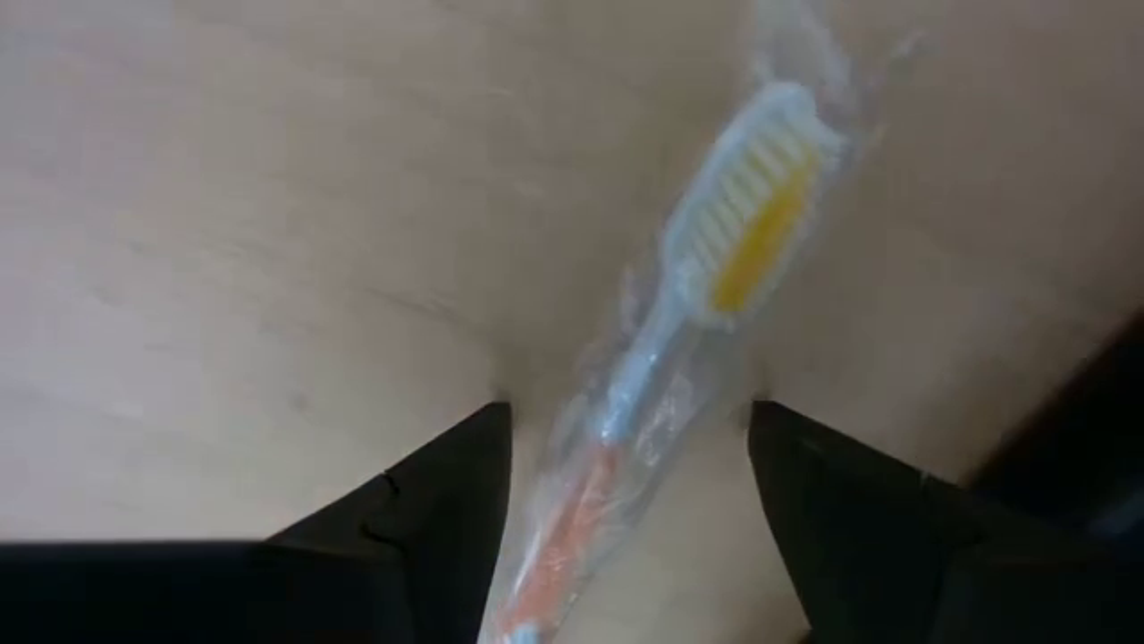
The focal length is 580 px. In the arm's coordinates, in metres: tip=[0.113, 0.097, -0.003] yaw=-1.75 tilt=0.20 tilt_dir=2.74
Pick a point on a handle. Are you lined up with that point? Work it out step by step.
Handle: pixel (578, 514)
Where the gripper would land: (630, 406)
Offset right in the image ≈ -0.010 m
Offset up in the image ≈ -0.029 m
Image right, in the arm's axes = (cos(yaw), sin(yaw)) = (cos(-1.75), sin(-1.75)) = (-0.178, -0.984)
Image up, in the arm's axes = (-sin(yaw), cos(yaw)) = (0.984, -0.178)
Move = offset right * image right + offset up * image up = -0.010 * (-0.178, -0.984) + (-0.029) * (0.984, -0.178) = (-0.027, 0.015) m
Target = tip + move = (0.113, 0.097) + (-0.027, 0.015) = (0.086, 0.112) m
Length of the move = sqrt((-0.027)^2 + 0.015^2) = 0.031 m
Lined up (within 0.02 m)? 0.031 >= 0.02, so no
